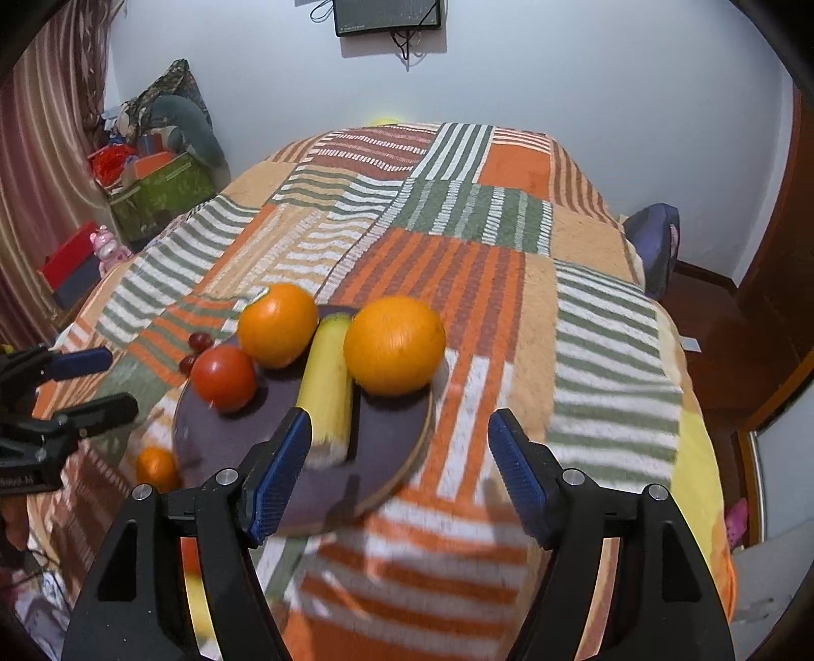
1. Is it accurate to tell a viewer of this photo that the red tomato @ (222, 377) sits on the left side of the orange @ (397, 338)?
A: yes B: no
A
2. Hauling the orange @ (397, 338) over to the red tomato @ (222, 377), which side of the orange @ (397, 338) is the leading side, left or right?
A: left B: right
A
